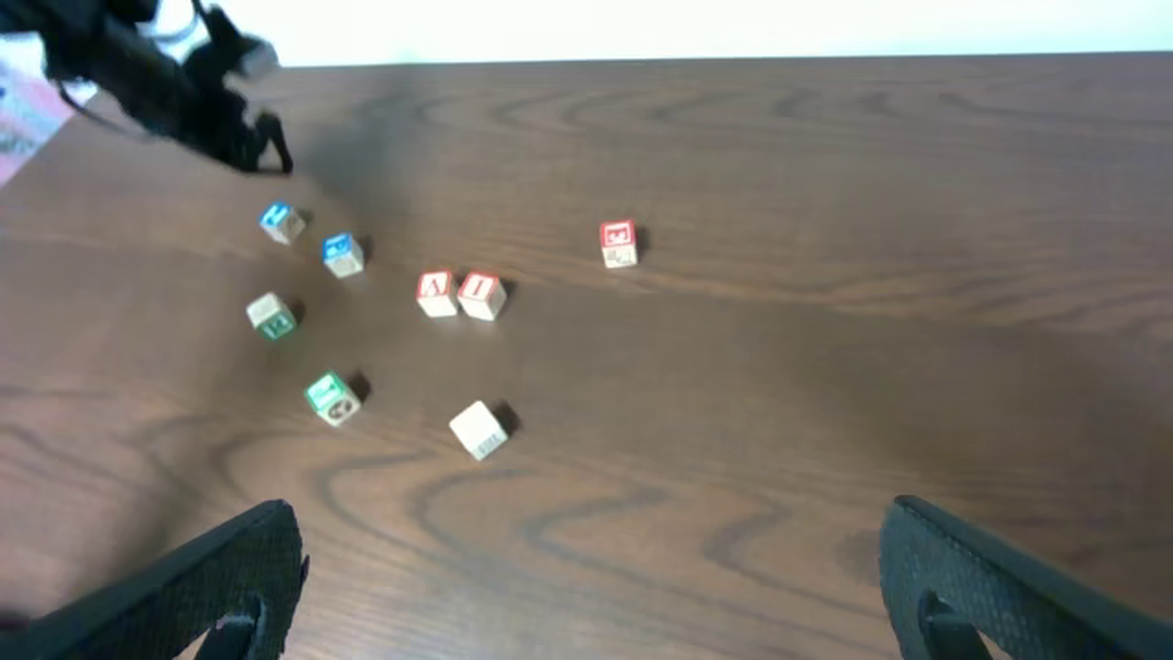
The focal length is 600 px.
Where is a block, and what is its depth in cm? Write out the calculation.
Pixel: (473, 424)
Edge pixels: (464, 412), (493, 450)
Size in pixels = √((493 − 464)² + (450 − 412)²) = 48 px
Actual size ≈ 3.8 cm
Depth = focal length × actual size / size in pixels = 600 × 3.8 / 48 = 47.5 cm
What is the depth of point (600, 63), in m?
0.74
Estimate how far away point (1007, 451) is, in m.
0.42
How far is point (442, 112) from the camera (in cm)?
74.6
